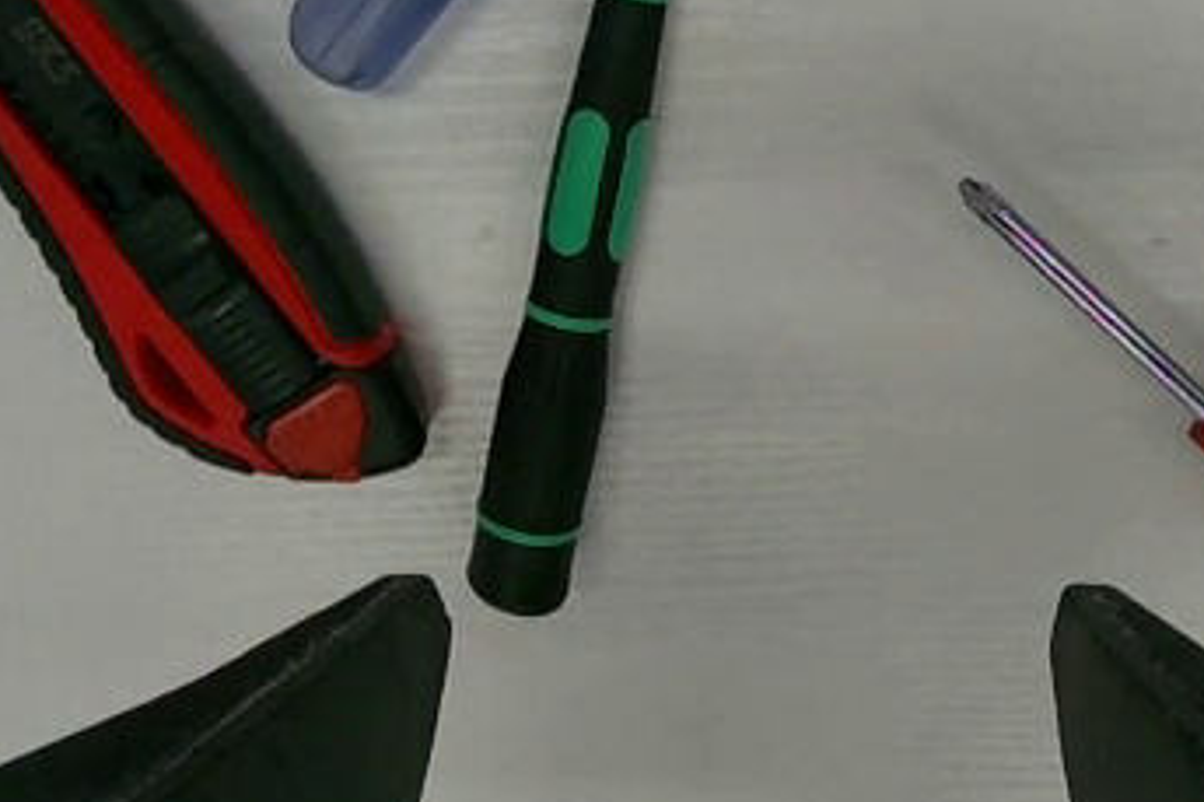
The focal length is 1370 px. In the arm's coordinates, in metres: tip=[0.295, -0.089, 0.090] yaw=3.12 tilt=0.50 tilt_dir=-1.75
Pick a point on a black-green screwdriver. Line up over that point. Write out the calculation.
Black-green screwdriver: pixel (565, 330)
Going straight down, the gripper lands at: (722, 383)
Offset right in the picture: about -0.022 m
Offset up in the picture: about 0.013 m
Picture right, in the arm's axes = (cos(yaw), sin(yaw)) = (cos(3.12), sin(3.12)) = (-1.000, 0.022)
Picture up, in the arm's axes = (-sin(yaw), cos(yaw)) = (-0.022, -1.000)
Move = offset right * picture right + offset up * picture up = -0.022 * (-1.000, 0.022) + 0.013 * (-0.022, -1.000) = (0.022, -0.013) m
Goal = tip + move = (0.295, -0.089) + (0.022, -0.013) = (0.317, -0.102) m
Length of the move = sqrt(0.022^2 + (-0.013)^2) = 0.026 m
Lined up already (within 0.02 m)? 0.026 >= 0.02, so no
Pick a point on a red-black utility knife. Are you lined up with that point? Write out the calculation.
Red-black utility knife: pixel (40, 85)
Going straight down, the gripper lands at: (722, 383)
Offset right in the picture: about -0.091 m
Offset up in the picture: about 0.048 m
Picture right, in the arm's axes = (cos(yaw), sin(yaw)) = (cos(3.12), sin(3.12)) = (-1.000, 0.022)
Picture up, in the arm's axes = (-sin(yaw), cos(yaw)) = (-0.022, -1.000)
Move = offset right * picture right + offset up * picture up = -0.091 * (-1.000, 0.022) + 0.048 * (-0.022, -1.000) = (0.090, -0.050) m
Goal = tip + move = (0.295, -0.089) + (0.090, -0.050) = (0.385, -0.139) m
Length of the move = sqrt(0.090^2 + (-0.050)^2) = 0.103 m
Lined up (within 0.02 m)? 0.103 >= 0.02, so no
